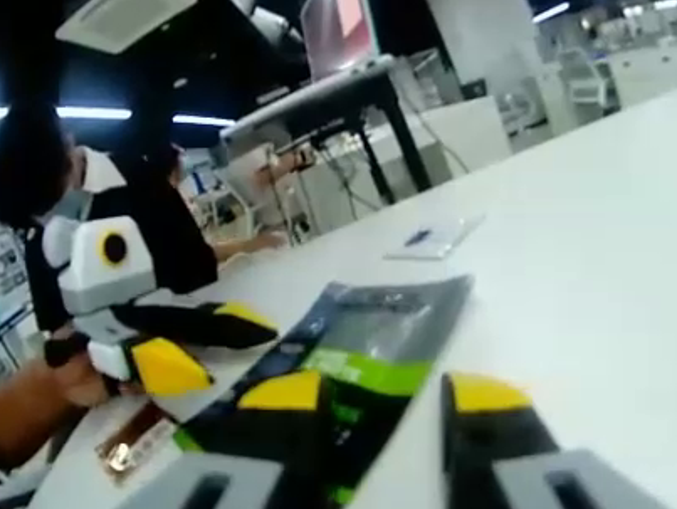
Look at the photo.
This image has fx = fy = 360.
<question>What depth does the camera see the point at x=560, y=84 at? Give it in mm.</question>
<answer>2579</answer>
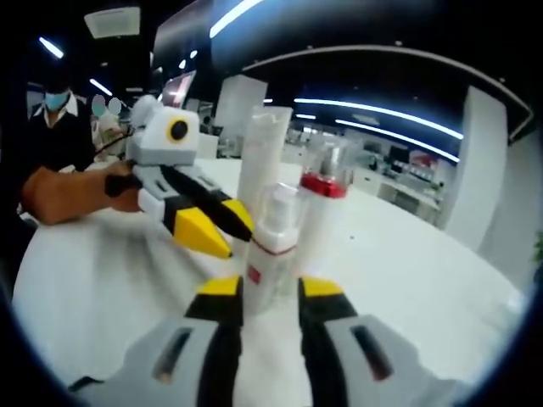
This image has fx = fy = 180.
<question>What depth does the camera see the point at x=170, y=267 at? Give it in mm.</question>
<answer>178</answer>
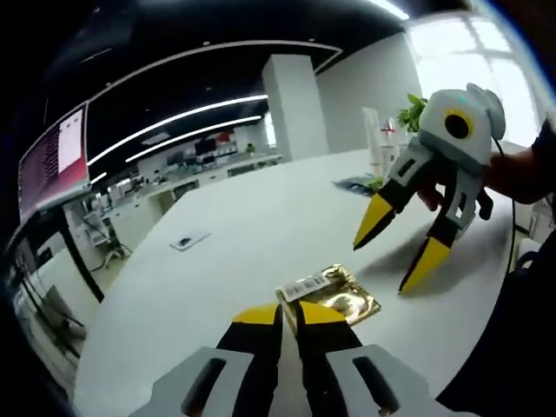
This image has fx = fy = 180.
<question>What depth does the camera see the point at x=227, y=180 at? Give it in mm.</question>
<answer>1009</answer>
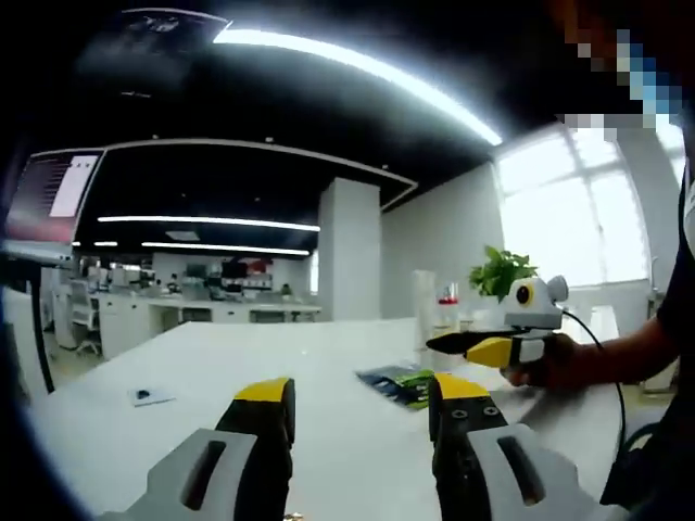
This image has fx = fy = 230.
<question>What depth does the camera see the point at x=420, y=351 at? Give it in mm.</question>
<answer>420</answer>
